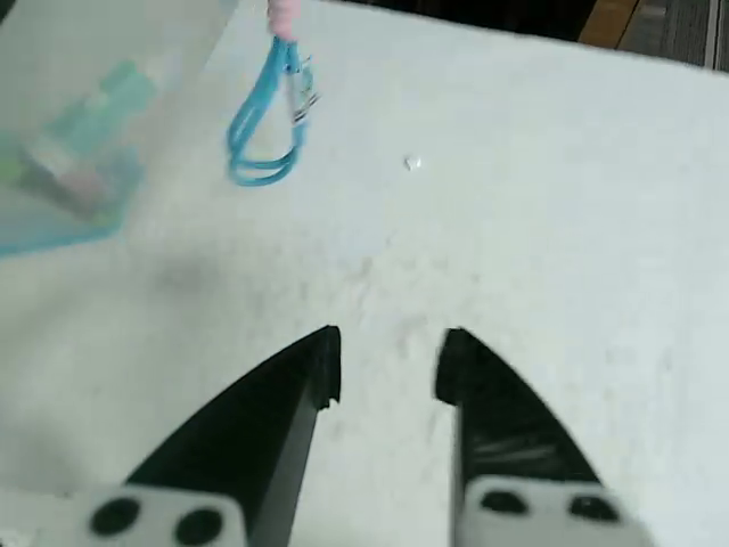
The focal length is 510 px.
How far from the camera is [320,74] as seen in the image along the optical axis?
0.492 metres

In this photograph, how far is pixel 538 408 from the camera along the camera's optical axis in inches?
4.16

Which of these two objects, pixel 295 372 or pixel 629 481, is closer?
pixel 295 372

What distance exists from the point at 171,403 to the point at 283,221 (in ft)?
0.531

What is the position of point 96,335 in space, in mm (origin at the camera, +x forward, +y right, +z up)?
(387, -210, -46)

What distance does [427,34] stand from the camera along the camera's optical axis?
506mm

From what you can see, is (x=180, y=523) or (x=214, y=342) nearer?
(x=180, y=523)

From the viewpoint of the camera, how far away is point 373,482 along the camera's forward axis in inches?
12.96

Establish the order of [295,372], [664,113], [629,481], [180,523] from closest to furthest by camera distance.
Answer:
1. [180,523]
2. [295,372]
3. [629,481]
4. [664,113]

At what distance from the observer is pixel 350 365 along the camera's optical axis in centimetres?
36.4

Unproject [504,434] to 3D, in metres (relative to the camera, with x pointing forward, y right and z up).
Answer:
(0.096, 0.024, -0.030)

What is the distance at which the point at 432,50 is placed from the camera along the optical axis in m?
0.496

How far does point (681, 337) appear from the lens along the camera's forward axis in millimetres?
356

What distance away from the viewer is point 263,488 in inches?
3.25

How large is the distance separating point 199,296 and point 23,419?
0.146 metres

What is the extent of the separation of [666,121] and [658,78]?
50mm

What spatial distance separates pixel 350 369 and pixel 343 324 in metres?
0.035

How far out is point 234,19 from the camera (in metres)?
0.539

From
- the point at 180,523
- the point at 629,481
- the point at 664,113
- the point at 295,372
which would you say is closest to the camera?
the point at 180,523

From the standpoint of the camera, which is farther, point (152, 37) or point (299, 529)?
point (152, 37)

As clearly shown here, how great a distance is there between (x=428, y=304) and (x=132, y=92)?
1.182 ft

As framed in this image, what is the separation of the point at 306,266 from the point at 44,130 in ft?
0.989

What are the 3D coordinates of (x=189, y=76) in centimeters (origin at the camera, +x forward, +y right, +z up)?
(50.5, -18.2, 19.3)
